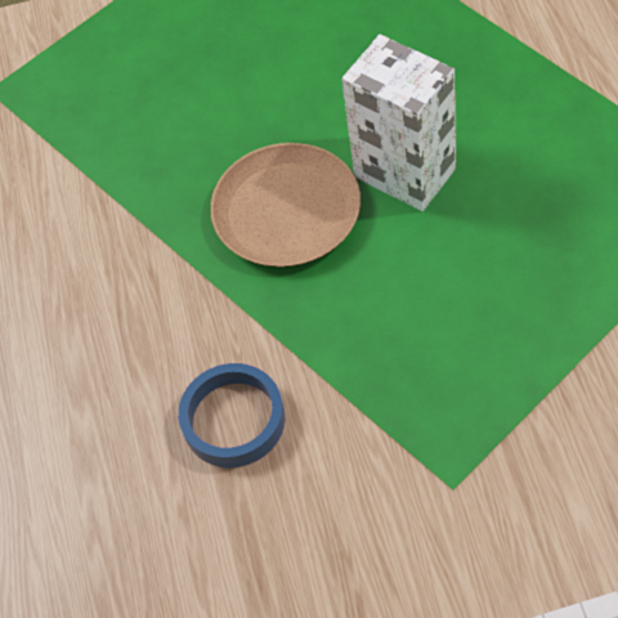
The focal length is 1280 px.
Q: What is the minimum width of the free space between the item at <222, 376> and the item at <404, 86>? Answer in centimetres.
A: 23.8 cm
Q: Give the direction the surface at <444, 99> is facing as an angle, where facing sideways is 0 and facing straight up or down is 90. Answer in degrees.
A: 0°
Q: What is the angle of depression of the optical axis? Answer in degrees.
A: 59°
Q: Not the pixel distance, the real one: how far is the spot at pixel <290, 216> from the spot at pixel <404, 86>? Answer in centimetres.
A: 19.6 cm
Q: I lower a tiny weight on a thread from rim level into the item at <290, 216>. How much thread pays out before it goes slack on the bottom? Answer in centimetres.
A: 1.3 cm
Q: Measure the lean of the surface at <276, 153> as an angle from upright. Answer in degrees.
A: 45°
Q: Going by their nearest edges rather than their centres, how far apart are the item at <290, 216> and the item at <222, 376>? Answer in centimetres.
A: 11.1 cm
